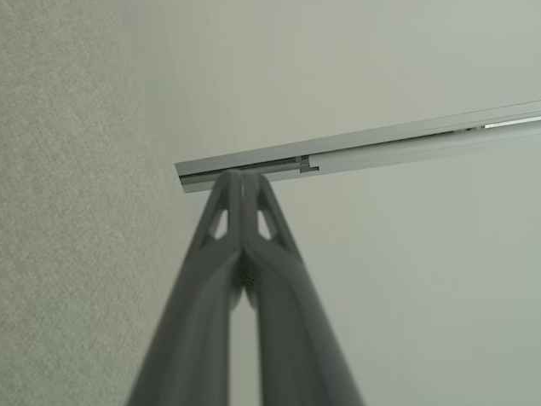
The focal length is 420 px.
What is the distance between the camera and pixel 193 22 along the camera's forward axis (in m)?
0.63

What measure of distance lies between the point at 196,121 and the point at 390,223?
41.6 cm

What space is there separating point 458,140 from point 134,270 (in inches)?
24.13

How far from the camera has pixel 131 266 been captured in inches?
12.09

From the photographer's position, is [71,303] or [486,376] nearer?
[71,303]

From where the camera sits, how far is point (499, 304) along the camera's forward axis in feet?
2.97

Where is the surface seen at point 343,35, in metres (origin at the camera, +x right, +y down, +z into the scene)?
(0.114, -0.259, 0.629)

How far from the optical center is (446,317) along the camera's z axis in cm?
93.5

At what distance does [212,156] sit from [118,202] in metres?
0.47

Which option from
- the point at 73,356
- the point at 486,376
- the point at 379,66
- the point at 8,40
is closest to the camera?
the point at 8,40

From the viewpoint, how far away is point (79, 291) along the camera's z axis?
9.53 inches

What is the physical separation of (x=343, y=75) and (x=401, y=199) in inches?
10.52

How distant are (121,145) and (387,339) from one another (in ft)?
2.74

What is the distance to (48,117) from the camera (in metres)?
0.23

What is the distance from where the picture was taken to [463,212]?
2.622 feet

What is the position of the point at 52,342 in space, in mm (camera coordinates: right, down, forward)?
(-110, 71, 216)

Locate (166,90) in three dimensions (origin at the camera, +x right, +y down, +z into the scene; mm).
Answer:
(-177, -192, 697)

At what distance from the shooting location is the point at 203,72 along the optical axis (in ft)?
2.22

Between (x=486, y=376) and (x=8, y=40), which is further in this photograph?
(x=486, y=376)

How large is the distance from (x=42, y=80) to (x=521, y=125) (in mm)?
733

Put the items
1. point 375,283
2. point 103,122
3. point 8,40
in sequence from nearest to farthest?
point 8,40
point 103,122
point 375,283

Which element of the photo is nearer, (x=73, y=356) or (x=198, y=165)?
(x=73, y=356)

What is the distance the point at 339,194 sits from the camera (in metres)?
0.80
